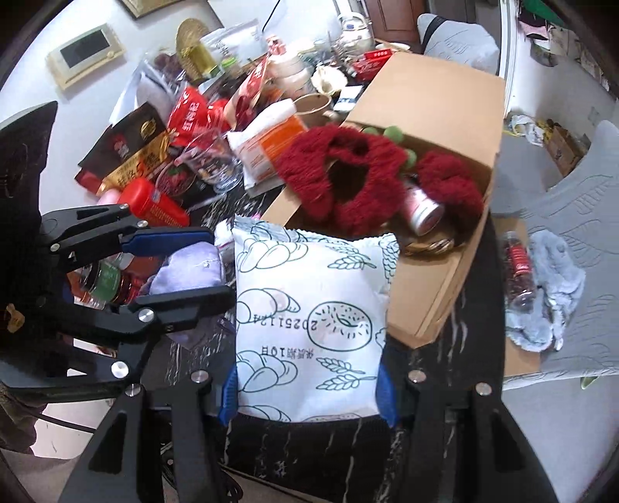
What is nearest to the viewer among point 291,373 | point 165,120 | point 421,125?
point 291,373

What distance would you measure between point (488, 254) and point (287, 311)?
0.281 meters

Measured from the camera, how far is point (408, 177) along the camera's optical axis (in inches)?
10.33

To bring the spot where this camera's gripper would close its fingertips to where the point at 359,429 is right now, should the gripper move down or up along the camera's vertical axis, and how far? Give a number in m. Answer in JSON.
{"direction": "down", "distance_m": 0.161}

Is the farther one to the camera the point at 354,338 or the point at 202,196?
the point at 202,196

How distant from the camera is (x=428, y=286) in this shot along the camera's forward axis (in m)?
0.262

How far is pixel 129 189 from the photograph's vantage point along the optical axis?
14.08 inches

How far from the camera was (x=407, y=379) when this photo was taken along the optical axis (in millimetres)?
74

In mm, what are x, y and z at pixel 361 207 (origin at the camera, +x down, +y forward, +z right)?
(-65, 260, 63)

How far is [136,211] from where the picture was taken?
35.4cm

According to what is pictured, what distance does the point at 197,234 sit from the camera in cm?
14.5

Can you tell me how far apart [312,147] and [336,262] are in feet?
0.729

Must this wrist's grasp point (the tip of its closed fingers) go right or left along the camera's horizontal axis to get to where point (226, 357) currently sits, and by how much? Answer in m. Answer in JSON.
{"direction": "left", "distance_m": 0.034}

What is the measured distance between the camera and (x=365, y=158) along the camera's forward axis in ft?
0.838

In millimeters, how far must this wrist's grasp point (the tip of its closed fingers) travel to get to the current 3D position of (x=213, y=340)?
286

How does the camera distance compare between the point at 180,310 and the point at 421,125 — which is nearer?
the point at 180,310

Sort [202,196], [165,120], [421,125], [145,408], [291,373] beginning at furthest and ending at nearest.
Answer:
[202,196]
[165,120]
[421,125]
[291,373]
[145,408]

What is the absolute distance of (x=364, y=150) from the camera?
25.9 centimetres

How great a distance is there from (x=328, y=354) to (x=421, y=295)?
21.8cm

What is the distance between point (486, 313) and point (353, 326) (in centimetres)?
23.4

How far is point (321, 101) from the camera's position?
391mm

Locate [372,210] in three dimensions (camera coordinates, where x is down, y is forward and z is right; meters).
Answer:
(-0.060, 0.253, 0.074)

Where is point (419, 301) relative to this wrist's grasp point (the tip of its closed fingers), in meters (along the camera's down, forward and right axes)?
(0.009, 0.130, 0.135)

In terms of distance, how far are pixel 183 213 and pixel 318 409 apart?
500mm

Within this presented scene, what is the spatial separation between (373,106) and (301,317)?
334 mm

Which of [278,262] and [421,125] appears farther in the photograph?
[421,125]

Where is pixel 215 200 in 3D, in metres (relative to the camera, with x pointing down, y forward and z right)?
(-0.141, 0.485, -0.201)
